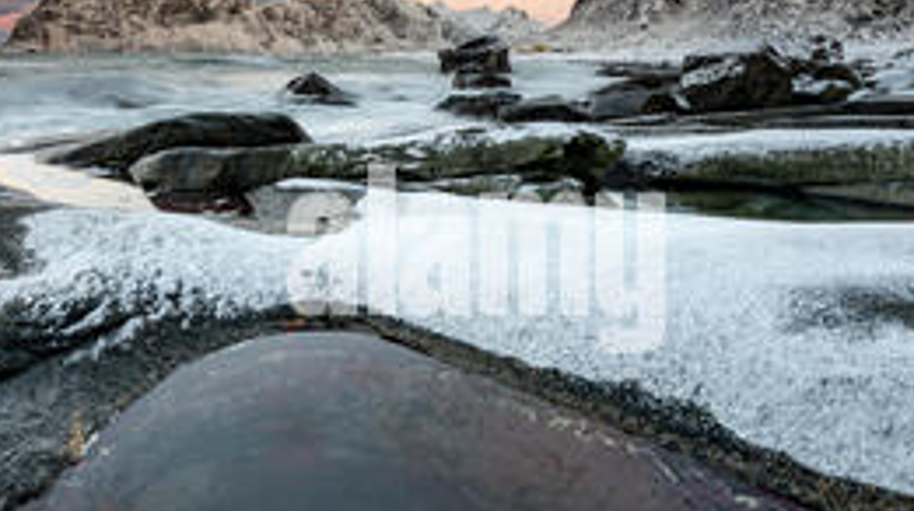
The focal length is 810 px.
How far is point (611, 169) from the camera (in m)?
4.684
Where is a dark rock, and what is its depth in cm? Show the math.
Location: (365, 159)
Opposite edges: (131, 173), (621, 152)
Apparent span = √((621 - 131)² + (173 - 152)²) = 490 px
Real span ≈ 300.0 cm
Distance from the camera = focal length · real span / apparent span = 810 · 300.0 / 490 = 495.9 cm
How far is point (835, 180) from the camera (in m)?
4.136
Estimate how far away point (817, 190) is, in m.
4.176
